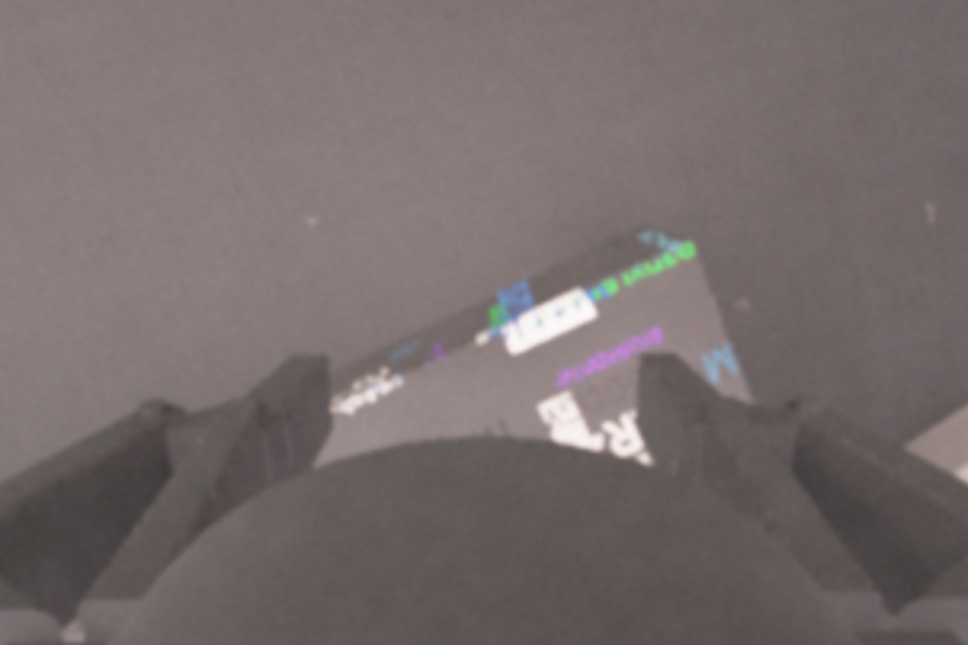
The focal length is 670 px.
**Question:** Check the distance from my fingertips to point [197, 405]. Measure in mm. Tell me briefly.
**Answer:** Looks like 136 millimeters.

